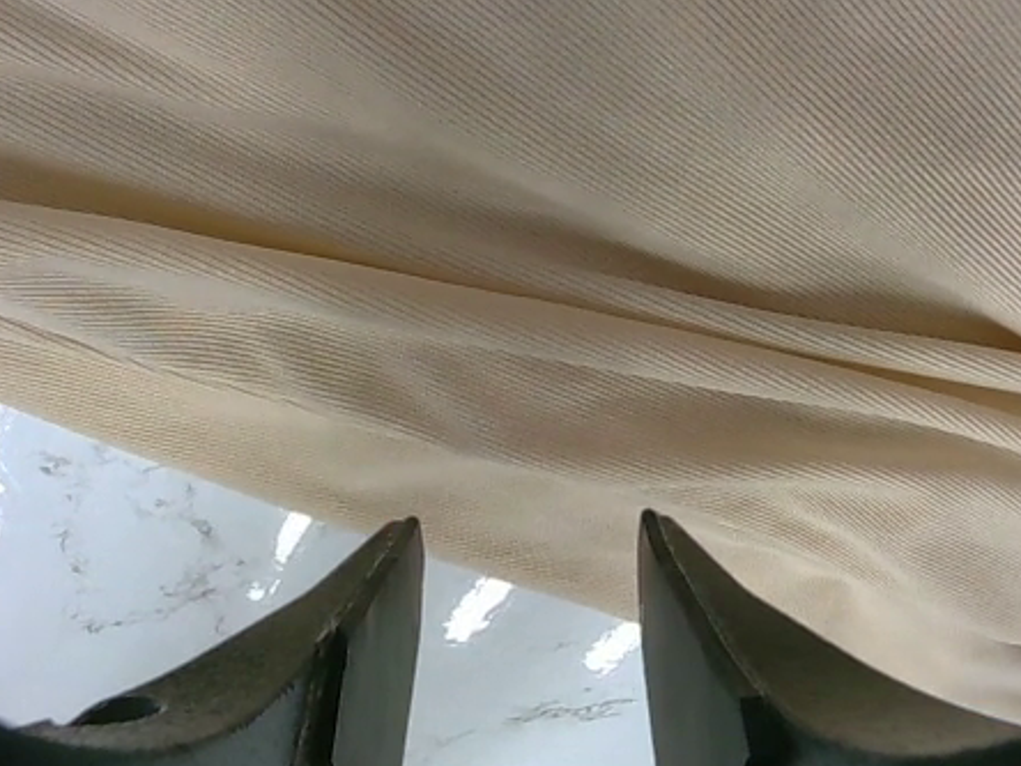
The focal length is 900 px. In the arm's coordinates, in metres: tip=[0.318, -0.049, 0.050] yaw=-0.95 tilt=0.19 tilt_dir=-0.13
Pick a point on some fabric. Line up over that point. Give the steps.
Fabric: pixel (801, 215)
Where the gripper would land: (501, 399)
Error right in the image ~ 0.053 m
Error up in the image ~ 0.037 m
Image right, in the arm's axes = (cos(yaw), sin(yaw)) = (cos(-0.95), sin(-0.95)) = (0.582, -0.813)
Image up, in the arm's axes = (-sin(yaw), cos(yaw)) = (0.813, 0.582)
Move = error right * image right + error up * image up = 0.053 * (0.582, -0.813) + 0.037 * (0.813, 0.582) = (0.061, -0.022) m
Target = tip + move = (0.318, -0.049) + (0.061, -0.022) = (0.379, -0.071) m
Distance to move = sqrt(0.061**2 + (-0.022)**2) = 0.065 m
Already lined up (within 0.02 m)? 0.065 >= 0.02, so no
